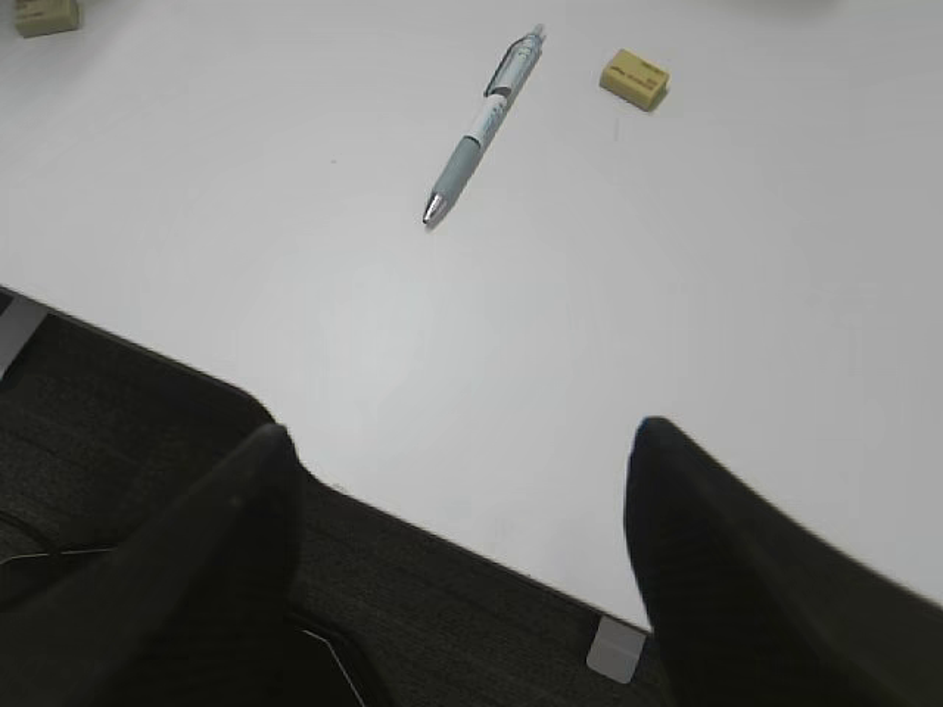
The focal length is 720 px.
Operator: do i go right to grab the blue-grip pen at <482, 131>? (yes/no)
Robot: yes
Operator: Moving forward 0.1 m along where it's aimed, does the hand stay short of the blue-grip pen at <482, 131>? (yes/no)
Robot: yes
